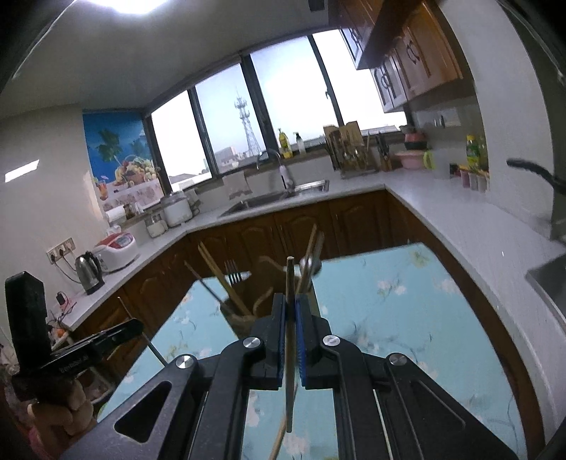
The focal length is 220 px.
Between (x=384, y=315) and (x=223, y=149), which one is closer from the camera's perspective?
(x=384, y=315)

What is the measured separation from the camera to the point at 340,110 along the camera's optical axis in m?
1.62

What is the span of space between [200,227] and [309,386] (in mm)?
1598

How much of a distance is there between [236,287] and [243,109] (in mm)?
1978

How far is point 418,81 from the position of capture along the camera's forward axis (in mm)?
700

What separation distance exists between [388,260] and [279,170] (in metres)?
1.31

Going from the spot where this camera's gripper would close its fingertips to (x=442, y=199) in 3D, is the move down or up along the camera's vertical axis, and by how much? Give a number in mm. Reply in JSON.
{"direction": "up", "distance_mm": 207}

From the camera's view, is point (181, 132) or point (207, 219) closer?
point (207, 219)

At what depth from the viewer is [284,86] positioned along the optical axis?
1629 mm

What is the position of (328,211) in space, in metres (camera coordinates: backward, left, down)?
(-1.291, -0.250, -0.191)

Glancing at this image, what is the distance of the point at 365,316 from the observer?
40.5 cm

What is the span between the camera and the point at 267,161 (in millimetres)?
1793

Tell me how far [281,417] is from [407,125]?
2047mm

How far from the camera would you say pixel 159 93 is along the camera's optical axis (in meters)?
1.68

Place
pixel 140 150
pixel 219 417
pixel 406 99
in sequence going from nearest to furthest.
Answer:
pixel 219 417 → pixel 406 99 → pixel 140 150

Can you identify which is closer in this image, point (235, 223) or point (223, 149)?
point (235, 223)

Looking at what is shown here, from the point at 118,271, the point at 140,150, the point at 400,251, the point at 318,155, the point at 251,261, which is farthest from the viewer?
the point at 140,150

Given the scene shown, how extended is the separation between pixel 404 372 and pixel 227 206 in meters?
2.01

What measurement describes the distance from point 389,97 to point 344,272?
1.43 meters

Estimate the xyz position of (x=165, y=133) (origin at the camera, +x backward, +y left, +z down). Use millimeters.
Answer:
(-1975, 1393, -1244)

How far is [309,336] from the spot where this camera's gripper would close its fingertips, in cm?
4.8

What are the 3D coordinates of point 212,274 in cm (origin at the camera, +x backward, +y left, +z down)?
(-173.2, 62.6, 26.3)

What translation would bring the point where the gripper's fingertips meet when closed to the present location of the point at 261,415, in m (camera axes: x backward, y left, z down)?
(-0.132, 0.041, 0.234)

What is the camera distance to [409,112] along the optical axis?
1445mm

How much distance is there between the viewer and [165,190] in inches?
86.47

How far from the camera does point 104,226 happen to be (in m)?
1.29

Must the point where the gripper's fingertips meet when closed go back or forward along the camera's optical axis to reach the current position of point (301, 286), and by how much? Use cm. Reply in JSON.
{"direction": "forward", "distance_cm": 19.6}
